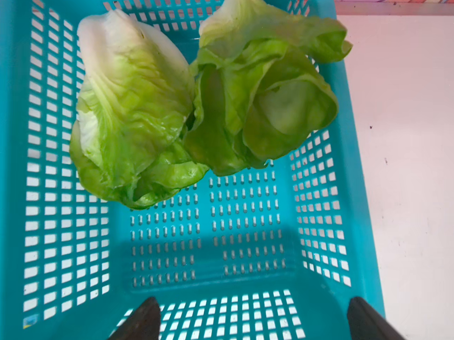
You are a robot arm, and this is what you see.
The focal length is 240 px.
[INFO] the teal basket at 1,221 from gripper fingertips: 19.2 cm
